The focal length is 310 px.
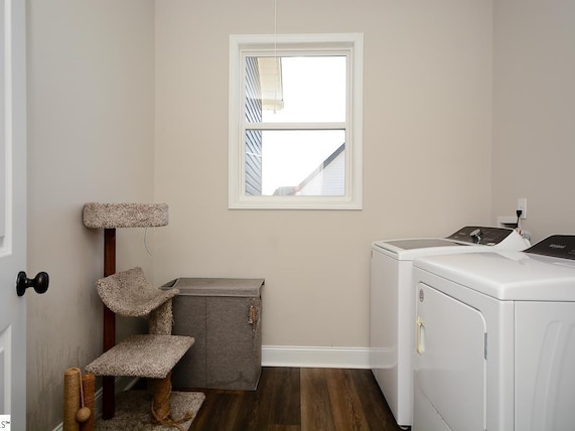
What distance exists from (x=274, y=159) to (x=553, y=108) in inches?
62.7

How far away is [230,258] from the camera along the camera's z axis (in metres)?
2.14

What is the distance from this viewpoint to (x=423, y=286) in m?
1.32

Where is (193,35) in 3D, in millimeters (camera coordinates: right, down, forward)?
(-647, -1237, 2124)

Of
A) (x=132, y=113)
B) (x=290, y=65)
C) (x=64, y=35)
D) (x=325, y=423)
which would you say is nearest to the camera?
(x=64, y=35)

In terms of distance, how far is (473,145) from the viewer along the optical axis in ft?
6.88

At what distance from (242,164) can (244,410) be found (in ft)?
4.97

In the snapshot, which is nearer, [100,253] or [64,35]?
[64,35]

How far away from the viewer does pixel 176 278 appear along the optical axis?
214cm

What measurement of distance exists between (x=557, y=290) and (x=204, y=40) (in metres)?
2.30

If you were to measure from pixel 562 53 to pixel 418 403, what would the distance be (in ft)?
5.82

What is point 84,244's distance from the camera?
143cm

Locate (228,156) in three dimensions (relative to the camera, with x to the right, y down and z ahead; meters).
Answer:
(-0.41, -0.41, 2.13)

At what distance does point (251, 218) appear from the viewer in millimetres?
2143

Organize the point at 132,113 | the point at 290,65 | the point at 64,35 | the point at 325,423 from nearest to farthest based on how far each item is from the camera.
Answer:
the point at 64,35 < the point at 325,423 < the point at 132,113 < the point at 290,65

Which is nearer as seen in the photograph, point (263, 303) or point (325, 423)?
point (325, 423)

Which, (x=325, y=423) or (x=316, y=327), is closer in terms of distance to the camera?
(x=325, y=423)

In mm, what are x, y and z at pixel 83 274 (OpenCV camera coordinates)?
(-955, 275, 1431)

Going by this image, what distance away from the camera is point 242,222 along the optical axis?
2.14 m

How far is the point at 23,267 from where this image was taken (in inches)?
31.6

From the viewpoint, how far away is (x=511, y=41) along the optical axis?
1898 millimetres

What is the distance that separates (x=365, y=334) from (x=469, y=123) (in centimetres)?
159

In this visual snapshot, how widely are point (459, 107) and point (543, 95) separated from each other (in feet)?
1.65
